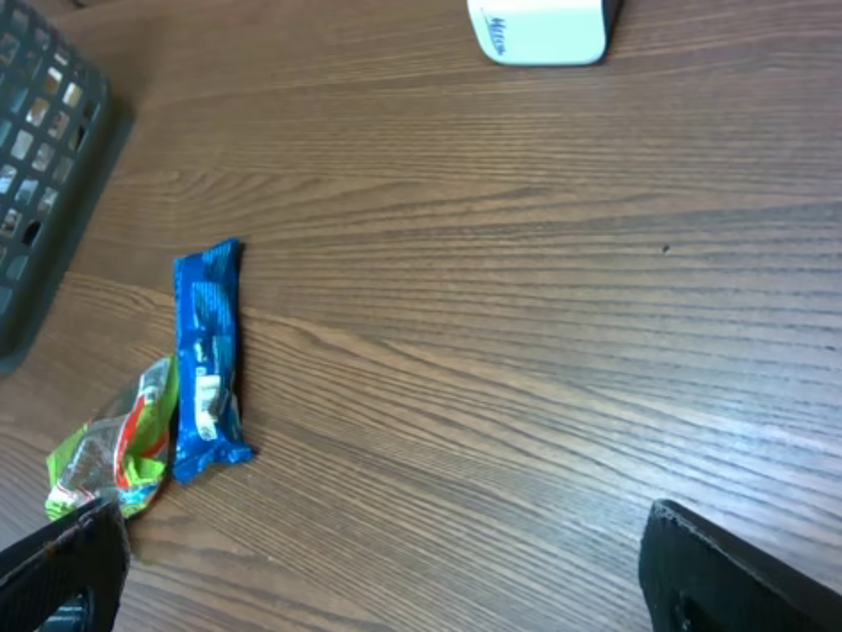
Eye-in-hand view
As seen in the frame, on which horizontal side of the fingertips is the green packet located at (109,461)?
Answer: left
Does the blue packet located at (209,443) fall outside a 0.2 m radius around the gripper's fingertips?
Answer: yes
